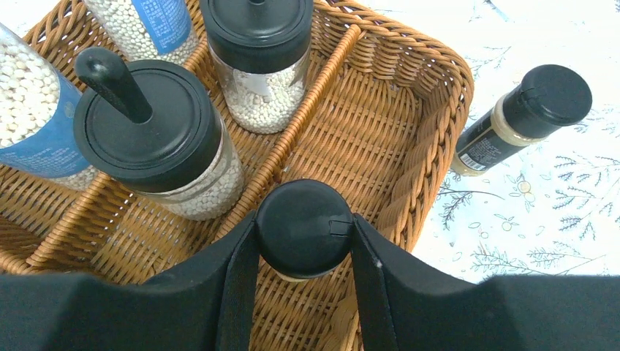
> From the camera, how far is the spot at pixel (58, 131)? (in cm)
16.8
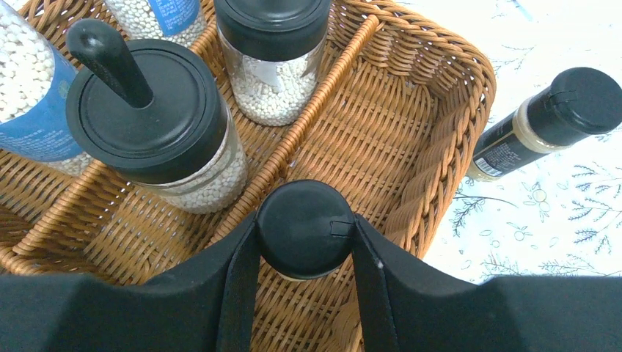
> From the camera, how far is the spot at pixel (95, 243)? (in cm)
21.8
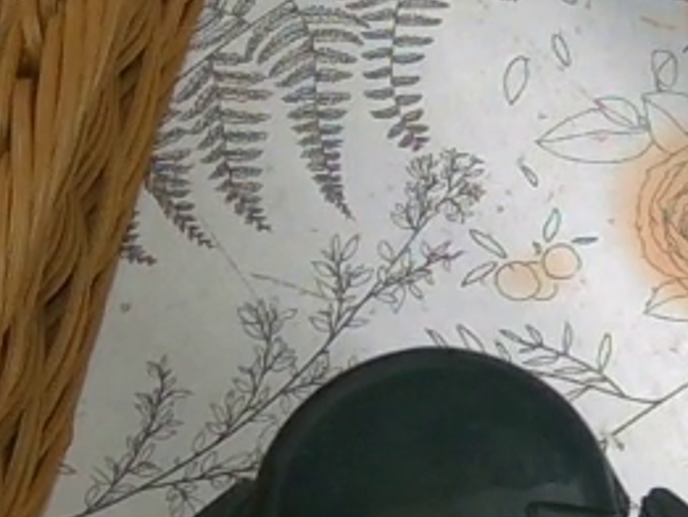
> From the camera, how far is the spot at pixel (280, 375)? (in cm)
23.8
